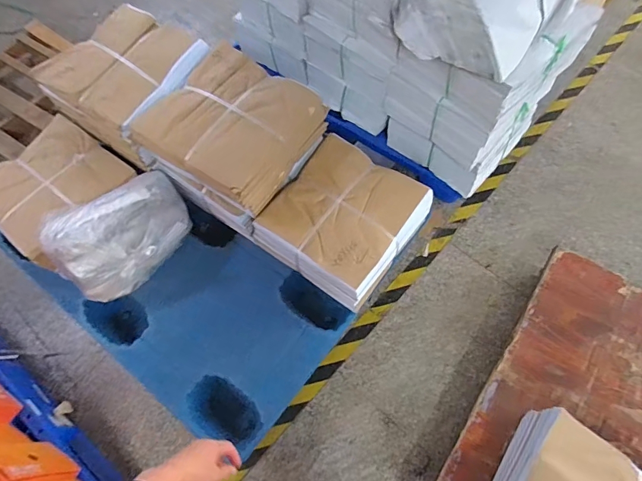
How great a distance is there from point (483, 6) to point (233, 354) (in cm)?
112.6

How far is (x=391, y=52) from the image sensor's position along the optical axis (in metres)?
1.221

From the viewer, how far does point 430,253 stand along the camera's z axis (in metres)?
1.477

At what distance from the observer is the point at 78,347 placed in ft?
4.568

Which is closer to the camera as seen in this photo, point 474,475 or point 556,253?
point 474,475

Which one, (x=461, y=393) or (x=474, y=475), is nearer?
(x=474, y=475)

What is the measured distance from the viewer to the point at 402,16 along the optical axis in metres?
1.046

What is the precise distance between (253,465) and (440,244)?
3.223 feet

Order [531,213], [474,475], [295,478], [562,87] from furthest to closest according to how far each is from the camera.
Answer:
[562,87] > [531,213] > [295,478] > [474,475]

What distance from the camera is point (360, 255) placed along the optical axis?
1137 millimetres

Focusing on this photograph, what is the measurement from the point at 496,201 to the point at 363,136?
22.91 inches

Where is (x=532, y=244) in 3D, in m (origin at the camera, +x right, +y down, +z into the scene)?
(0.798, 0.018, 1.479)

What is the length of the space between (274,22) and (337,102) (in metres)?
0.374

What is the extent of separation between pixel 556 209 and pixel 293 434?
1270mm

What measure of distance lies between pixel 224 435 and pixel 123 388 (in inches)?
16.38

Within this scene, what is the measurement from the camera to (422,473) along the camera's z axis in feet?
3.798

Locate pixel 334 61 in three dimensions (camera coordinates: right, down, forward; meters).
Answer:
(0.049, -0.623, 1.420)

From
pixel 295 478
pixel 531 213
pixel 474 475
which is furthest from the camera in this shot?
pixel 531 213

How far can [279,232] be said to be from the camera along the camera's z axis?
1200mm

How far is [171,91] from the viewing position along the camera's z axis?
1248 mm

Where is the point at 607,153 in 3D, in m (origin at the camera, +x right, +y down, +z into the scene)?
(1.191, -0.359, 1.637)

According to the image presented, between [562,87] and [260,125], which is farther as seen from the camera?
[562,87]

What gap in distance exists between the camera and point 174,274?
135.4 cm
